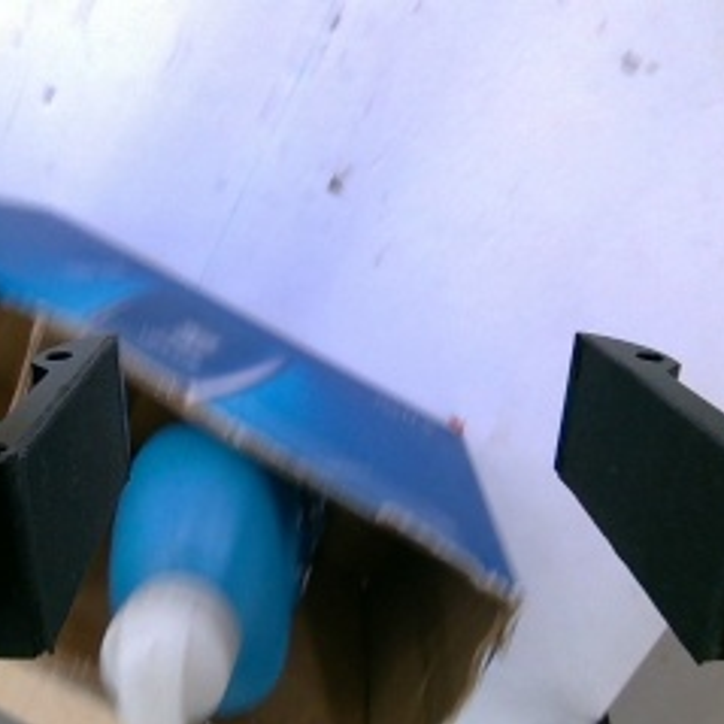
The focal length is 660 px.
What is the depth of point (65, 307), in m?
0.189
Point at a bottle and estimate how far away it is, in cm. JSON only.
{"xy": [213, 525], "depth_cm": 16.9}
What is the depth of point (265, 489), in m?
0.184
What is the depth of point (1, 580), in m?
0.073
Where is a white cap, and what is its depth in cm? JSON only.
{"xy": [168, 649], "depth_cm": 14.1}
